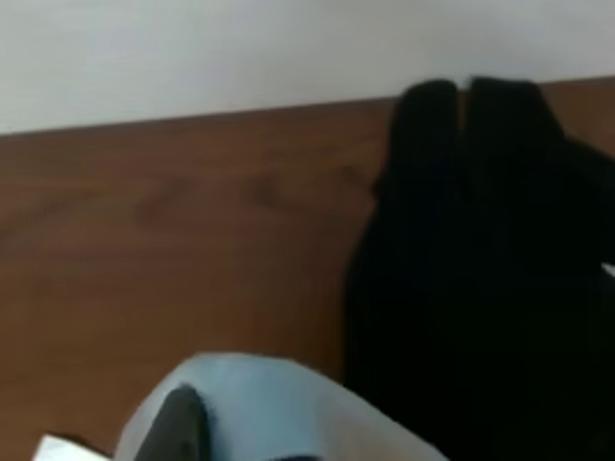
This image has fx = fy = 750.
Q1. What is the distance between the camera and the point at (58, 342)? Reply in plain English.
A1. Approximately 0.543m.

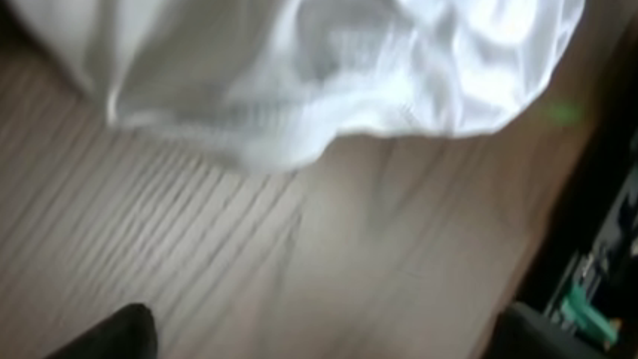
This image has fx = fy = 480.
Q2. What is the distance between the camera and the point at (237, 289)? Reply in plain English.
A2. Approximately 0.198m.

